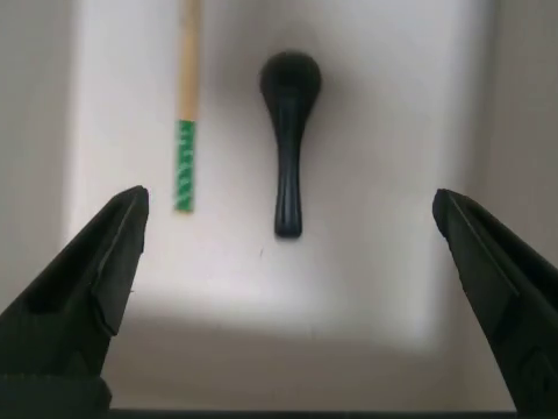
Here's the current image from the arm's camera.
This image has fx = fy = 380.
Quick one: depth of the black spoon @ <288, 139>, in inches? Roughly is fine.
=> 12 inches.
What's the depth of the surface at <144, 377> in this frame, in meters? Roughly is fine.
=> 0.32 meters.
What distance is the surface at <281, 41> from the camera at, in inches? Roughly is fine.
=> 12 inches.
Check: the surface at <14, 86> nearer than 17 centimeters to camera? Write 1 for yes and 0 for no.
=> 0
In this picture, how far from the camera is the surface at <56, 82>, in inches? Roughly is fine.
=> 11 inches.
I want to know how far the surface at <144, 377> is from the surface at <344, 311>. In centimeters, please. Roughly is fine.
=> 18 centimeters.
